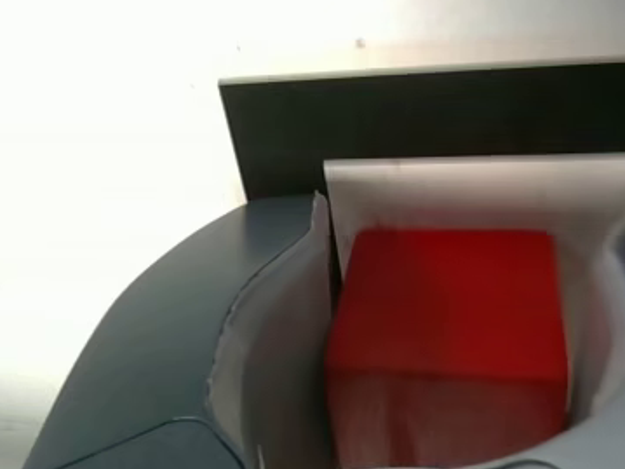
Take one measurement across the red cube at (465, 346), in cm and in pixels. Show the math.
Physical size ≈ 3.9 cm
Edge pixels: (327, 351), (564, 343)
Apparent size = sqrt((564 - 327)^2 + (351 - 343)^2) = 237 px
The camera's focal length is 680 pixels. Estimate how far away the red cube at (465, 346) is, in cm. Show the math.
Distance from the camera = focal length * physical size / apparent size = 680 * 3.9 / 237 = 11.2 cm
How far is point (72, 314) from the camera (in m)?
0.181
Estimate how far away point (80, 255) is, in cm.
16.7
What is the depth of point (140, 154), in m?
0.144
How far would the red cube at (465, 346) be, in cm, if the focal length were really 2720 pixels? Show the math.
Distance from the camera = focal length * physical size / apparent size = 2720 * 3.9 / 237 = 44.8 cm
